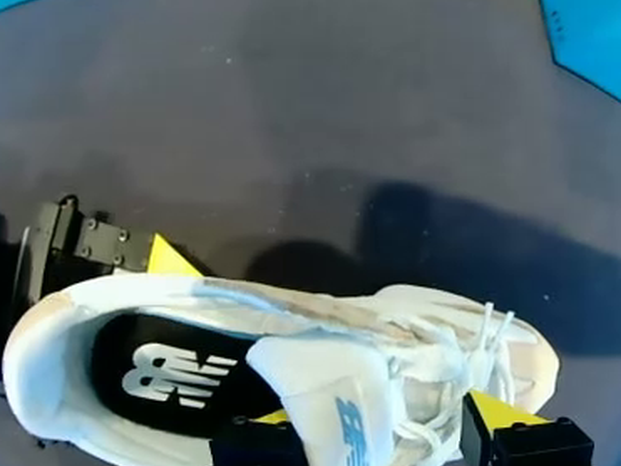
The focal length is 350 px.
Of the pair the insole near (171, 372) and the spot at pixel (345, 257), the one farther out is the spot at pixel (345, 257).
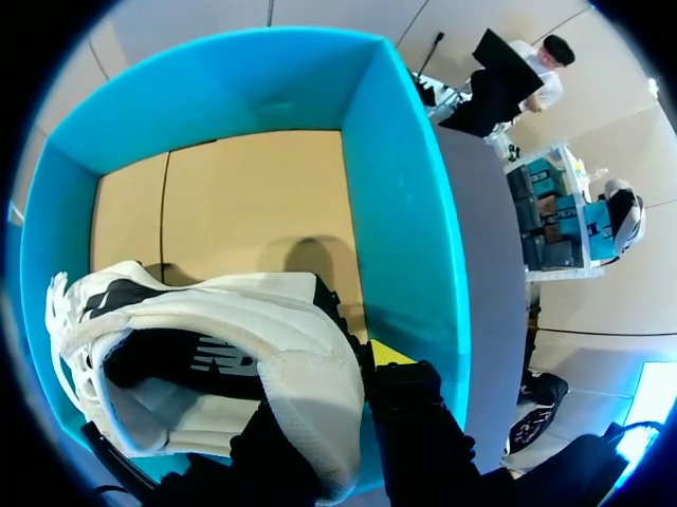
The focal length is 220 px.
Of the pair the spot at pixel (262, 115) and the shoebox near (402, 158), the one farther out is the spot at pixel (262, 115).
